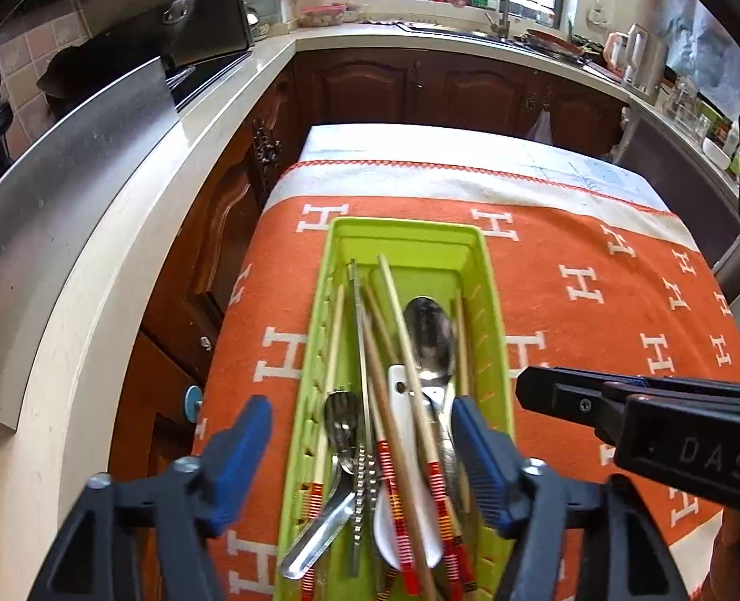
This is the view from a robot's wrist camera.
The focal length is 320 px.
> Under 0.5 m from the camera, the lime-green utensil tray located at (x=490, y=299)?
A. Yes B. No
A
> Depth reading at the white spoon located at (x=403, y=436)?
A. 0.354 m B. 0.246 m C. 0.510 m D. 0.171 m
D
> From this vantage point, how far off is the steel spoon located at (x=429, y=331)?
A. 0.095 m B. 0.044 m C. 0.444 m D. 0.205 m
D
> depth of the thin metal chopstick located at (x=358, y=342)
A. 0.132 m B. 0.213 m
B
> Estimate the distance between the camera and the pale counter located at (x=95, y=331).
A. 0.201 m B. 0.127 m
B
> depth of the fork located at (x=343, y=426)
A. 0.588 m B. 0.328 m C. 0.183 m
C
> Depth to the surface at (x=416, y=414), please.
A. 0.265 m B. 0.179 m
B
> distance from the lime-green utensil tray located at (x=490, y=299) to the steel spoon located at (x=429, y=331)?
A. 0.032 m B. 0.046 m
B
